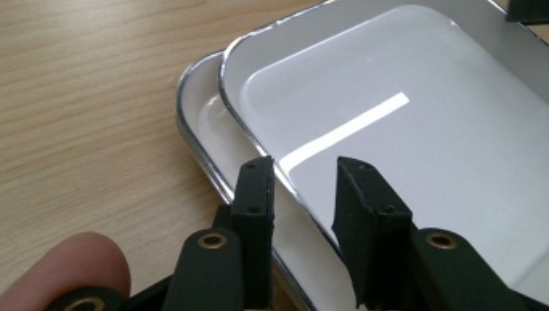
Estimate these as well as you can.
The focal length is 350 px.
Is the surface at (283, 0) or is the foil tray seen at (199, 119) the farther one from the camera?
The surface at (283, 0).
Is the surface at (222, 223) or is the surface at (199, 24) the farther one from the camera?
The surface at (199, 24).
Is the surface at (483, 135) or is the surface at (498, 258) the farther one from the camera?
The surface at (483, 135).
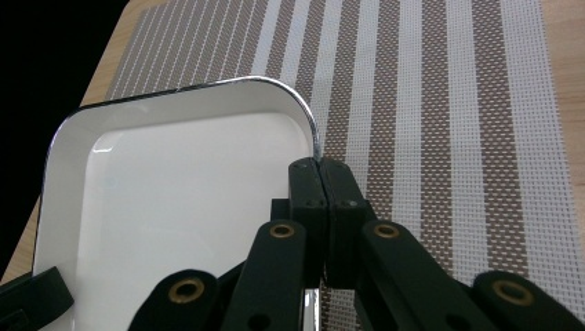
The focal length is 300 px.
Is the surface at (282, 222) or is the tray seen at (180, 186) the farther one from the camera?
The tray seen at (180, 186).
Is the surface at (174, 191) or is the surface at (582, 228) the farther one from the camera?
The surface at (174, 191).
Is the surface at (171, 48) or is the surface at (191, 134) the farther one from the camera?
The surface at (171, 48).
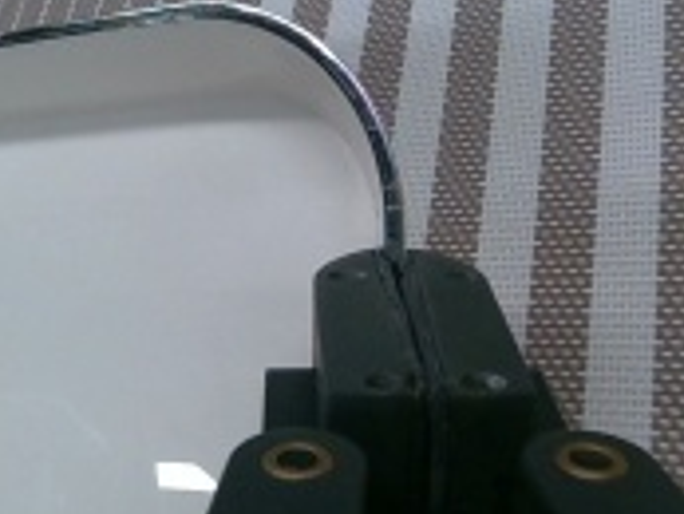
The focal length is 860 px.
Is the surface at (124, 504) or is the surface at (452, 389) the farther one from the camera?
The surface at (124, 504).
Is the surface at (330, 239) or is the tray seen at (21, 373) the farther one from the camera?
The tray seen at (21, 373).
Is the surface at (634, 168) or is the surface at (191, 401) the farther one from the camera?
The surface at (634, 168).
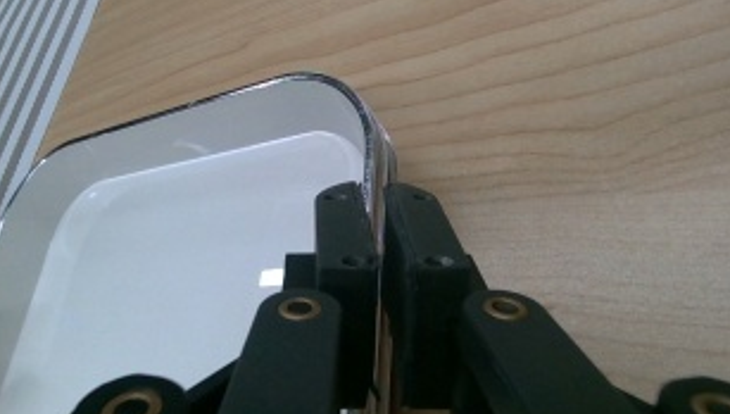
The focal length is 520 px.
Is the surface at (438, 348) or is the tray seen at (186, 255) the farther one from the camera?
The tray seen at (186, 255).
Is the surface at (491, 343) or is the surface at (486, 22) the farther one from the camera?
The surface at (486, 22).
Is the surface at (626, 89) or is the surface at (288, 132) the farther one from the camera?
The surface at (288, 132).
